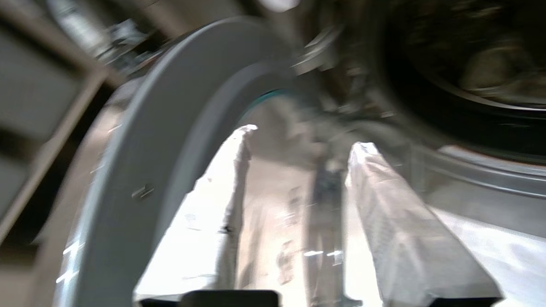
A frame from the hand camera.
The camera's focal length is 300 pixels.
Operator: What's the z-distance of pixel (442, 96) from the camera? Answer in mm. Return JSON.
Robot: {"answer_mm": 549}
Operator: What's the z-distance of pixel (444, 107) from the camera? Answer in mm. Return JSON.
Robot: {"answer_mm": 541}
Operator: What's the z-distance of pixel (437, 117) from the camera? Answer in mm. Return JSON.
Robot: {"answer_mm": 535}
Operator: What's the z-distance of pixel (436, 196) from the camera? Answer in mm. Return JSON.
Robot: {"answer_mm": 758}
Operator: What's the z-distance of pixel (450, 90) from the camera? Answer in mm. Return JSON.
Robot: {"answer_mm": 552}
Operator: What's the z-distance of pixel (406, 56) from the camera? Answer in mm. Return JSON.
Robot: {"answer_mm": 537}
